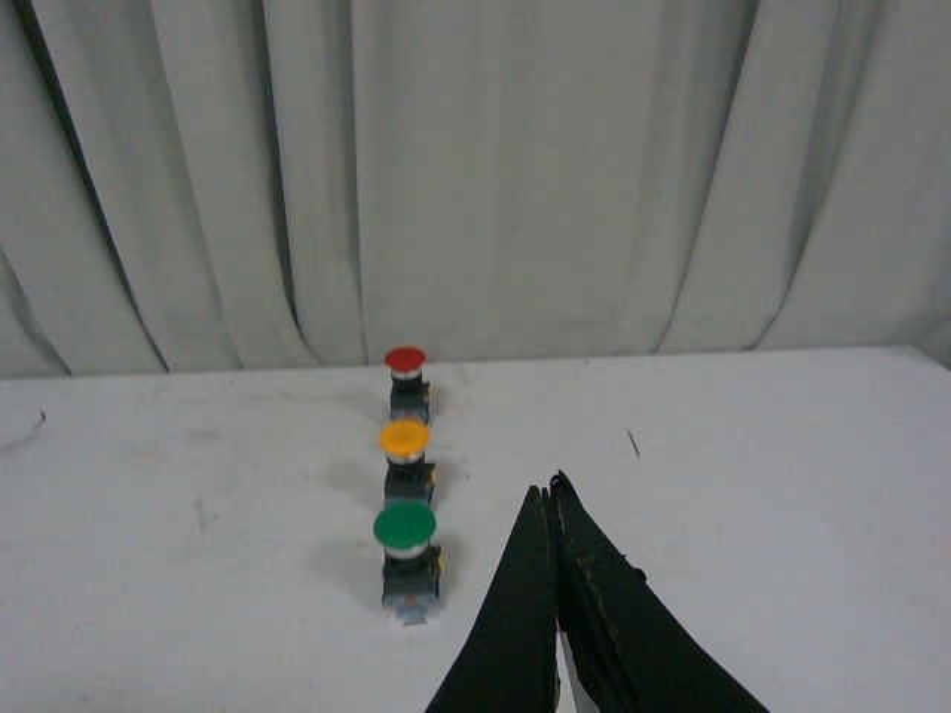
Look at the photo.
Operator: Give the 3D distance separating the yellow cap at (404, 437) and the red-capped button at (407, 357).
Options: 251mm | 60mm | 513mm | 123mm
Robot: 123mm
Operator: I need the width of the yellow cap.
Options: 19mm | 36mm | 10mm
Robot: 36mm
Operator: What's the distance from my viewpoint to the yellow cap?
Options: 233mm | 435mm
Robot: 435mm
